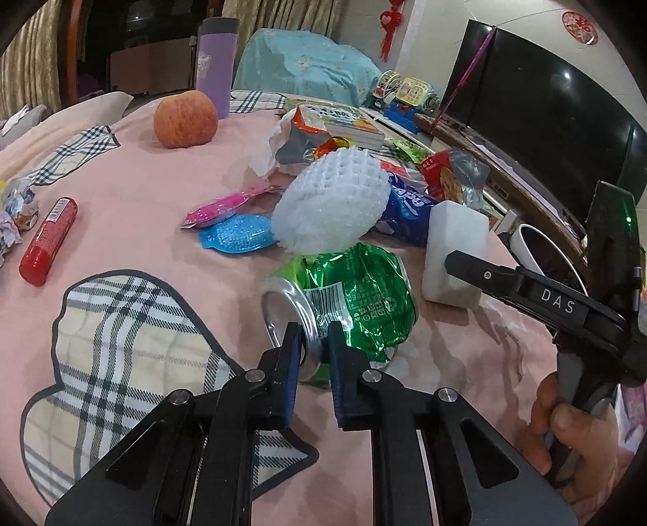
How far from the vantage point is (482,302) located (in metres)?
0.194

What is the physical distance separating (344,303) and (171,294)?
111 mm

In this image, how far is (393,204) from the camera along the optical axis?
0.189 metres

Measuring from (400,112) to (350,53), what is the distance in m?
0.688

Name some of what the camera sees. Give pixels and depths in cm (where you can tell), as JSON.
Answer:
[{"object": "red tube", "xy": [48, 240]}, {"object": "apple", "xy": [185, 118], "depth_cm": 25.0}, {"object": "white foam fruit net", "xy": [330, 202]}, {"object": "pink wrapper", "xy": [231, 202], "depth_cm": 18.3}, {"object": "dark television", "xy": [546, 120]}, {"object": "crushed green can", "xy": [356, 300], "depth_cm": 13.0}]

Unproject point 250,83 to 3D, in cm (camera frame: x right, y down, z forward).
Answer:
(-47.7, -143.4, 154.0)

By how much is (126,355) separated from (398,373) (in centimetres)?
16.3

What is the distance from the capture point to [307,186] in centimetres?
13.1

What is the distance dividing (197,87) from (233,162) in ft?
0.684

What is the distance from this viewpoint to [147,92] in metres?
2.234

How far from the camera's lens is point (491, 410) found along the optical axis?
12.3 centimetres

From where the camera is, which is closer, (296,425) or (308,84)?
(296,425)

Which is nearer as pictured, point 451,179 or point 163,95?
point 451,179

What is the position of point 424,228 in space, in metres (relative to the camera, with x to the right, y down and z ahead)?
(0.098, -0.033, 0.198)

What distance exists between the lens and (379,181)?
0.135m

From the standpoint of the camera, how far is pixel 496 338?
0.168 metres

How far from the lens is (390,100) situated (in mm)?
1330

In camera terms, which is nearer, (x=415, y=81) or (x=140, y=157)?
(x=140, y=157)
